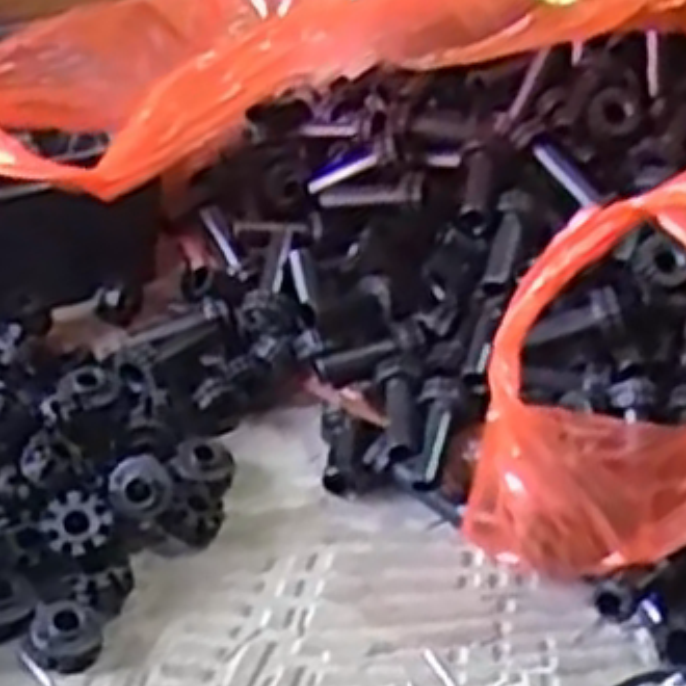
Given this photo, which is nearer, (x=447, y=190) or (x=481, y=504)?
(x=481, y=504)

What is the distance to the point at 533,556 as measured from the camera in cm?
42.2

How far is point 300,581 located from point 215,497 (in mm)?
41

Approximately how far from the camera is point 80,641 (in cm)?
38.7

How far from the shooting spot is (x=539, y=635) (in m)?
0.421

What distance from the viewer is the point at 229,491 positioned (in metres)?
0.451

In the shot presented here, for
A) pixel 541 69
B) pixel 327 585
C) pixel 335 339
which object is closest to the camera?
pixel 327 585

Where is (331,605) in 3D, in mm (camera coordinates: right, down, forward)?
(-3, 80, 421)

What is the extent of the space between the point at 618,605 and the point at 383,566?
77 millimetres

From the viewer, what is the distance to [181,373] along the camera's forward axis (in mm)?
466

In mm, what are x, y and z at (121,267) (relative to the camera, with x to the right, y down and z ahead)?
(-79, -27, 504)

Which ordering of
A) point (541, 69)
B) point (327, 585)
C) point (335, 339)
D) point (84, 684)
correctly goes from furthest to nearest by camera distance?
point (541, 69) → point (335, 339) → point (327, 585) → point (84, 684)

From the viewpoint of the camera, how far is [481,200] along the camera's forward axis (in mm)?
463

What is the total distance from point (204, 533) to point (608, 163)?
0.636 ft

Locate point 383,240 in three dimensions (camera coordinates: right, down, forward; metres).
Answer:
(0.014, -0.036, 0.492)

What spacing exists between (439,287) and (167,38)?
5.21 inches

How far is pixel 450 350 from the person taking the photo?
0.466 meters

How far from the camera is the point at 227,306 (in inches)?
19.05

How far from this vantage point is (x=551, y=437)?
1.275ft

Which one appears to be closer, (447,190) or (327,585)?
(327,585)

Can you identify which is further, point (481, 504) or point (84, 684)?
point (481, 504)

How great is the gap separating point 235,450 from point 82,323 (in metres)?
0.084

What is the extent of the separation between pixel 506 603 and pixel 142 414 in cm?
13.0
